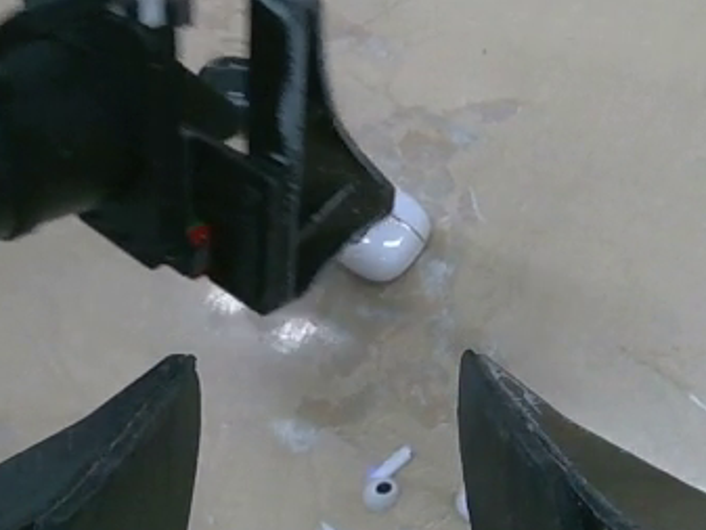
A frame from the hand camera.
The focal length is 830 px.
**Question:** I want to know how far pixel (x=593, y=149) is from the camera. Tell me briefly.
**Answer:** The depth of pixel (x=593, y=149) is 39.8 centimetres.

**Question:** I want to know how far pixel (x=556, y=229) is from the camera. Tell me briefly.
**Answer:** The depth of pixel (x=556, y=229) is 38.8 centimetres.

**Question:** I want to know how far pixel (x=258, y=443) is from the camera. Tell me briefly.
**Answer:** The depth of pixel (x=258, y=443) is 38.5 centimetres.

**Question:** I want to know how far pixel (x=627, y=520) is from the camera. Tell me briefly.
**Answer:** The depth of pixel (x=627, y=520) is 7.4 centimetres.

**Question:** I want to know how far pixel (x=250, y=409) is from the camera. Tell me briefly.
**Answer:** The depth of pixel (x=250, y=409) is 39.2 centimetres.

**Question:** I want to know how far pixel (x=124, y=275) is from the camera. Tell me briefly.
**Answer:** The depth of pixel (x=124, y=275) is 43.7 centimetres.

